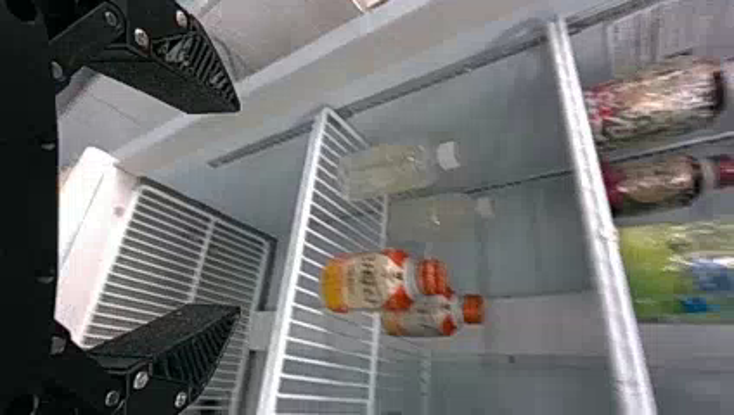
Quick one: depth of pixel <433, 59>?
approx. 423 millimetres
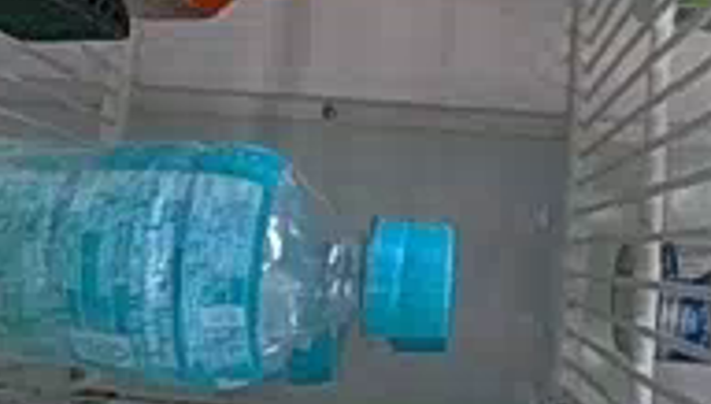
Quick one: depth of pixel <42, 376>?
approx. 464 millimetres
